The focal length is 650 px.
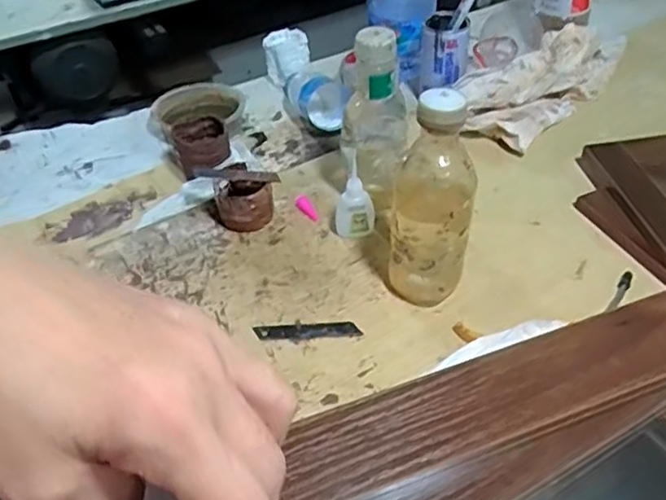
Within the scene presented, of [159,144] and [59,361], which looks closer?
[59,361]

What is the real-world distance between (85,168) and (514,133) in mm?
560

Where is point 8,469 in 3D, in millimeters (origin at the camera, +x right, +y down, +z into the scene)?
(-89, 60, 179)

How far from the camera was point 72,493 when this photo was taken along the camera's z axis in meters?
0.185

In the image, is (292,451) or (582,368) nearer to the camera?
(292,451)

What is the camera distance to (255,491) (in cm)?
19.2

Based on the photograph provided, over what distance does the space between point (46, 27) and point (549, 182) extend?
956 millimetres

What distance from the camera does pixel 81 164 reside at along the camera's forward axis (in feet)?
2.855

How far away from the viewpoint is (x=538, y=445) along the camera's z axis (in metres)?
0.301

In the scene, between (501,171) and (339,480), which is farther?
(501,171)

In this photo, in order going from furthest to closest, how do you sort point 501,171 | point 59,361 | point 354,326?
point 501,171, point 354,326, point 59,361

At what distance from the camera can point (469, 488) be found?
0.287 meters

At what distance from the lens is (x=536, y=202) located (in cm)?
75.5

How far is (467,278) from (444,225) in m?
0.120

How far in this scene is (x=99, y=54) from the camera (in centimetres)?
131.4

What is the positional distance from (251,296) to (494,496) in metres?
0.405

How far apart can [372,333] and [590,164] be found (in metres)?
0.355

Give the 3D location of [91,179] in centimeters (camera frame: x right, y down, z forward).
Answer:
(-31.3, -9.1, 84.1)

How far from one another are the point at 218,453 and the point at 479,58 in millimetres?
953

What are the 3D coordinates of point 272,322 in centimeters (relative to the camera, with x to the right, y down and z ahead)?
(-5.9, 7.0, 63.2)

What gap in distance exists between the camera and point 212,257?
703mm

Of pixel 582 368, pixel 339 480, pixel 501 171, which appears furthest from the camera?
pixel 501 171

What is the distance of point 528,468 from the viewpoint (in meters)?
0.293
